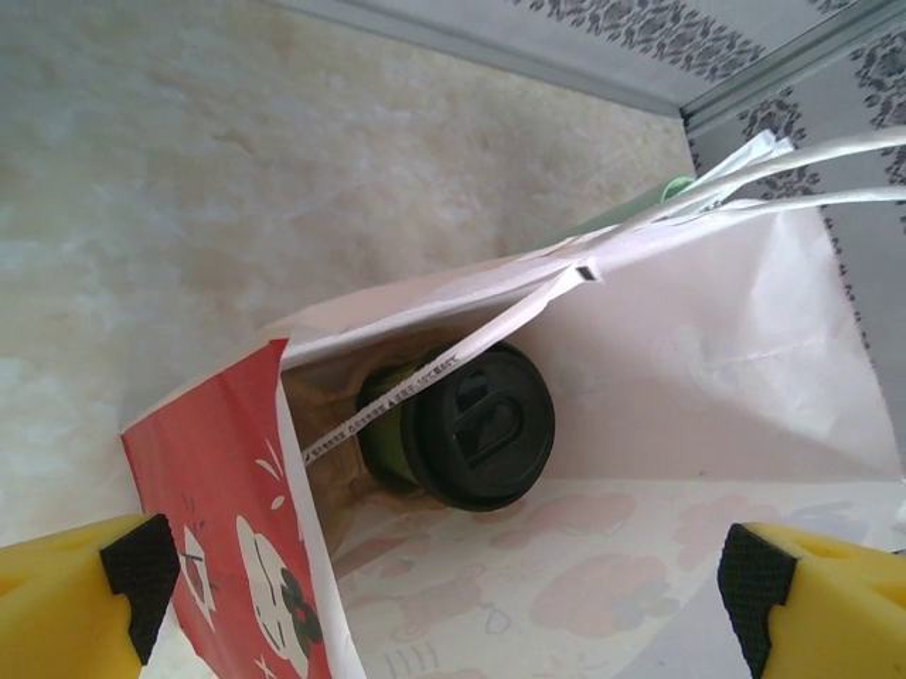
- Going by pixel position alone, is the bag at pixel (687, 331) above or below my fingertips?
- above
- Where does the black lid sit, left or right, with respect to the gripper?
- right
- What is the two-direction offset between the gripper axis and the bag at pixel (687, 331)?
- right 4.2 inches; down 1.3 inches
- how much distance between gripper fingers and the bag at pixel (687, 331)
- 7.7 inches
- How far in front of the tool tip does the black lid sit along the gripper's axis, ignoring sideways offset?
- 6.1 inches
